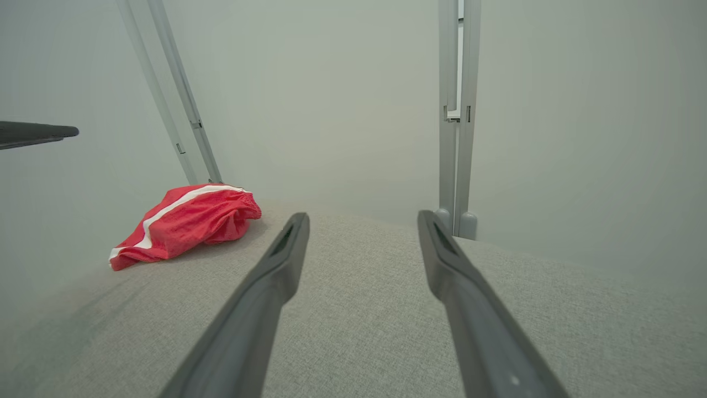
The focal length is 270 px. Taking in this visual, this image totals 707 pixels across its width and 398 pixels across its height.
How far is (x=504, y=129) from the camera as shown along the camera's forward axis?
1.871 ft

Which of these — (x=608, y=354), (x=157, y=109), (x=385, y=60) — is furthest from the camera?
(x=157, y=109)

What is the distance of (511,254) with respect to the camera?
35.3 centimetres

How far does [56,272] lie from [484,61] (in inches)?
46.05

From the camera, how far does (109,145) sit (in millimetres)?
768

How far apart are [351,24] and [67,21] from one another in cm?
74.4

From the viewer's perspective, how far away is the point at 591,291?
0.28 meters

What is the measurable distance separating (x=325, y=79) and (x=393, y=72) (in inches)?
8.14

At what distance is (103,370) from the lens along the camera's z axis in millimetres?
271

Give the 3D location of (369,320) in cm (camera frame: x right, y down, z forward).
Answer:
(1.7, 12.3, 27.4)

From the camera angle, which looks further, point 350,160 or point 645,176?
point 350,160

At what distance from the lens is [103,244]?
30.64 inches

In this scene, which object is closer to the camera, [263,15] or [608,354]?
[608,354]

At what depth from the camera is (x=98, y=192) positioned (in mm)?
756

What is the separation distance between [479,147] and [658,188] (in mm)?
321

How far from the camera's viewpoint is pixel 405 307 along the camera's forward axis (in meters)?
0.28

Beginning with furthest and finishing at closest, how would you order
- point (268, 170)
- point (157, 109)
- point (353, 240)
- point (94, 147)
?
point (268, 170)
point (157, 109)
point (94, 147)
point (353, 240)

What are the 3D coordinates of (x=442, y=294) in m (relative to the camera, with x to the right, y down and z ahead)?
(0.028, 0.030, 0.085)

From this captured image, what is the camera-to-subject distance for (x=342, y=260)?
370 millimetres

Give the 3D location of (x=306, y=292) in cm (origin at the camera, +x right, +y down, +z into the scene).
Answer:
(-5.4, 11.1, 32.1)

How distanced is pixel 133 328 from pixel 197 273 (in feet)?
0.31

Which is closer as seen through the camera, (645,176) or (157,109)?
(645,176)

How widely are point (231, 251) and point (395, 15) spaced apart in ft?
1.93
